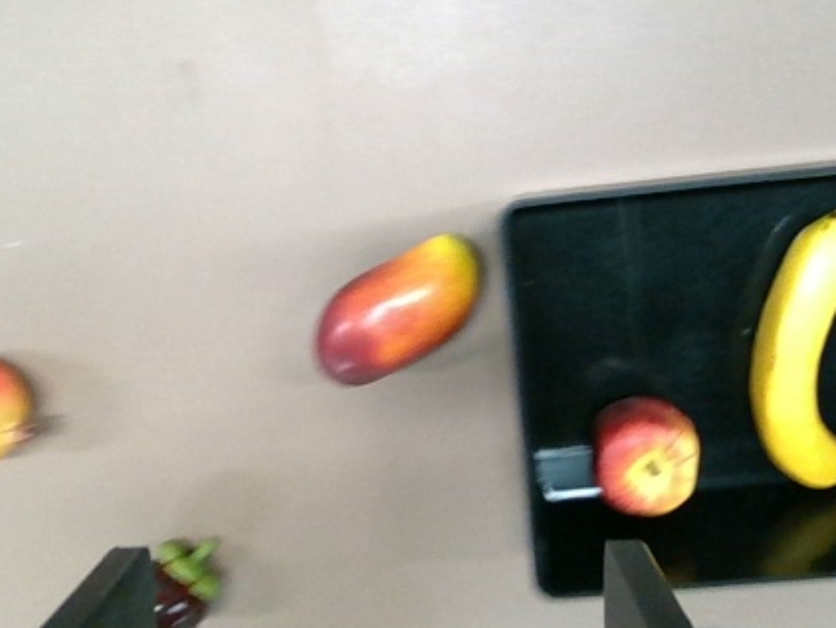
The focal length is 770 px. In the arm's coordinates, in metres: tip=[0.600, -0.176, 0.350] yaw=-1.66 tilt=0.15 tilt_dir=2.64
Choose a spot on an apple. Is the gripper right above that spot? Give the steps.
Apple: pixel (644, 436)
Going straight down, the gripper lands at: (446, 258)
Offset right in the image: about 0.122 m
Offset up in the image: about -0.111 m
Image right, in the arm's axes = (cos(yaw), sin(yaw)) = (cos(-1.66), sin(-1.66)) = (-0.089, -0.996)
Image up, in the arm's axes = (-sin(yaw), cos(yaw)) = (0.996, -0.089)
Move = offset right * image right + offset up * image up = 0.122 * (-0.089, -0.996) + (-0.111) * (0.996, -0.089) = (-0.121, -0.112) m
Target = tip + move = (0.600, -0.176) + (-0.121, -0.112) = (0.479, -0.288) m
Distance to move = sqrt((-0.121)^2 + (-0.112)^2) = 0.165 m
Lined up (within 0.02 m)? 0.165 >= 0.02, so no
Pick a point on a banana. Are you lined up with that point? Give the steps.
Banana: pixel (797, 314)
Going straight down, the gripper lands at: (446, 258)
Offset right in the image: about 0.217 m
Offset up in the image: about -0.038 m
Image right, in the arm's axes = (cos(yaw), sin(yaw)) = (cos(-1.66), sin(-1.66)) = (-0.089, -0.996)
Image up, in the arm's axes = (-sin(yaw), cos(yaw)) = (0.996, -0.089)
Move = offset right * image right + offset up * image up = 0.217 * (-0.089, -0.996) + (-0.038) * (0.996, -0.089) = (-0.057, -0.213) m
Target = tip + move = (0.600, -0.176) + (-0.057, -0.213) = (0.543, -0.389) m
Distance to move = sqrt((-0.057)^2 + (-0.213)^2) = 0.220 m
Lined up (within 0.02 m)? 0.220 >= 0.02, so no
